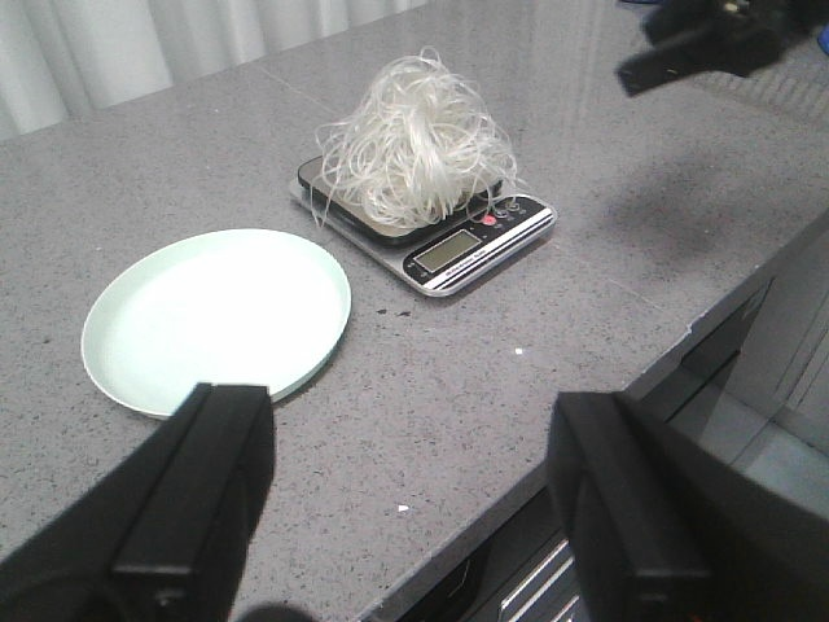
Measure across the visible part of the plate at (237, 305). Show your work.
Physical size ≈ 18.1 cm
Edges: (82, 340), (350, 299)
Size in pixels = sqrt((350 - 82)^2 + (340 - 299)^2) = 271 px
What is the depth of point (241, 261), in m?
0.51
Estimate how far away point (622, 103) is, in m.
0.70
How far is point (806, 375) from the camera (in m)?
1.23
